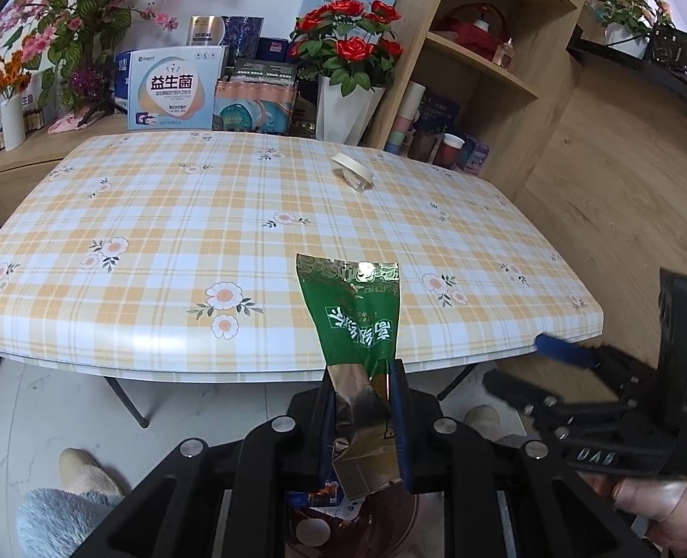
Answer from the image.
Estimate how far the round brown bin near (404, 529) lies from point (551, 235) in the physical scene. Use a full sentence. distance from point (551, 235) to the round brown bin near (404, 529) is roughly 87.4 cm
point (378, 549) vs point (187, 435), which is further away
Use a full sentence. Between point (187, 435) and point (378, 549), the one that lies farther from the camera is point (187, 435).
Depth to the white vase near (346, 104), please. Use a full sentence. The camera is separated from the white vase near (346, 104) by 66.6 cm.
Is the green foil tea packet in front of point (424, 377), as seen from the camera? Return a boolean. True
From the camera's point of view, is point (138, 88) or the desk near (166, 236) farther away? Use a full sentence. Out of the desk near (166, 236) and point (138, 88), the one further from the camera is point (138, 88).
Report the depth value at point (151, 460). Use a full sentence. By my estimate, point (151, 460) is 50.4 cm from the camera.
